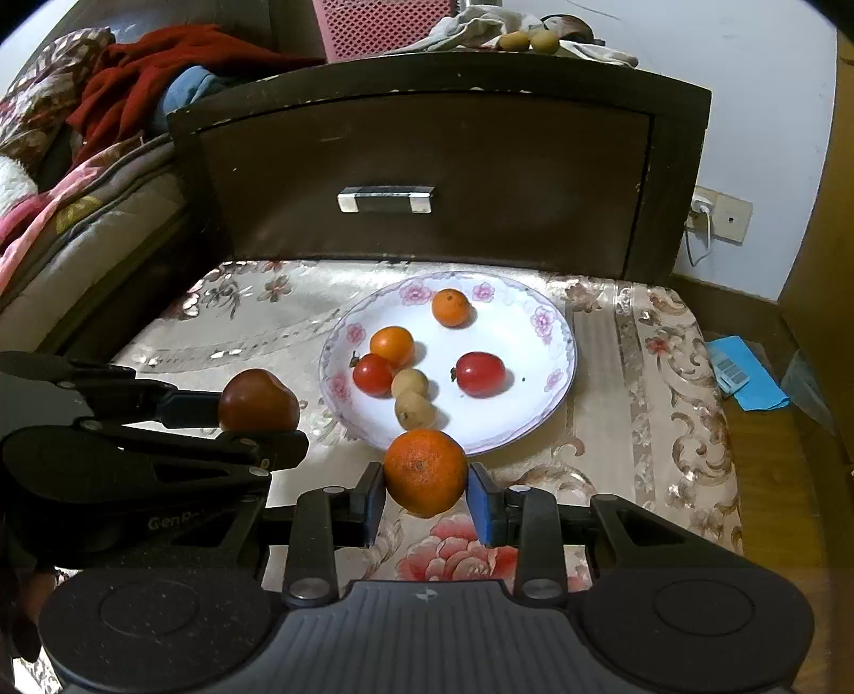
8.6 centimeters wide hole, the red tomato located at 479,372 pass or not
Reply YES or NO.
YES
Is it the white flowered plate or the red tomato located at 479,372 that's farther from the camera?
The white flowered plate
